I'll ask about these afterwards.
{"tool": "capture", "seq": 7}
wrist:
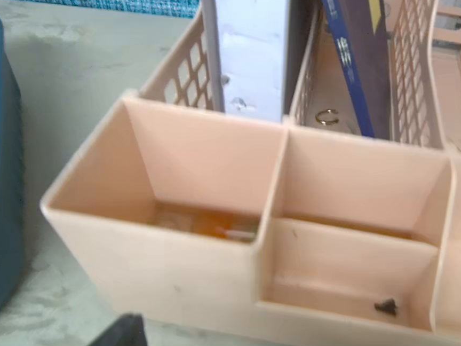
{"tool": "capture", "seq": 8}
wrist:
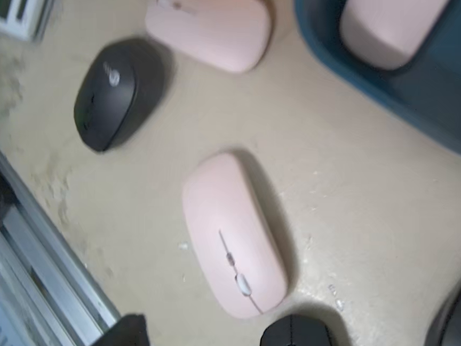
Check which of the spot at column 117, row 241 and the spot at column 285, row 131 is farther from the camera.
That's the spot at column 117, row 241.
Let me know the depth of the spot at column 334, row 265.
Looks like 24.7 cm.
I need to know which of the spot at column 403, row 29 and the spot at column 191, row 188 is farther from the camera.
It would be the spot at column 191, row 188.
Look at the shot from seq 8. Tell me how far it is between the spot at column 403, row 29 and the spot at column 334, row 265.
Estimated: 15.3 cm.
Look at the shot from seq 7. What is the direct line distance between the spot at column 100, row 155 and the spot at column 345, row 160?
My estimate is 11.6 cm.
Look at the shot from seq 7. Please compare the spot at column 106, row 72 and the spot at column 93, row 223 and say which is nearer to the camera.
The spot at column 93, row 223 is closer.
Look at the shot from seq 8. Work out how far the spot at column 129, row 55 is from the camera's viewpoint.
It's roughly 30.0 cm from the lens.
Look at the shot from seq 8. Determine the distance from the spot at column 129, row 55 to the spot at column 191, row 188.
My estimate is 11.0 cm.
